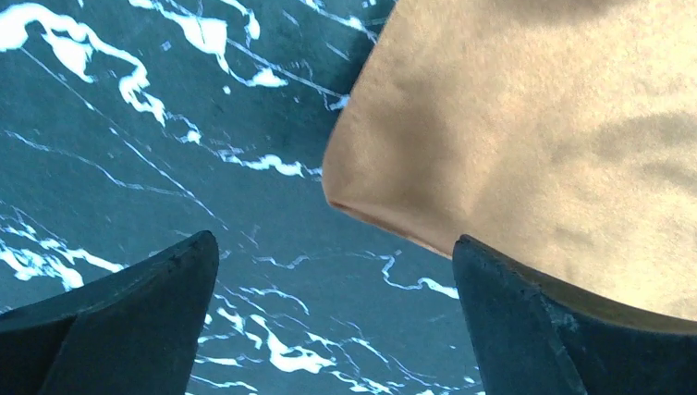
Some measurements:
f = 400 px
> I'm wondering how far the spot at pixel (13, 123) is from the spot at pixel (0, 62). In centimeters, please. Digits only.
2.9
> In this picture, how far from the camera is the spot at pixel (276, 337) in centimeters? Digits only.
23.9
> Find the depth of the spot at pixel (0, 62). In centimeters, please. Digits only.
16.9
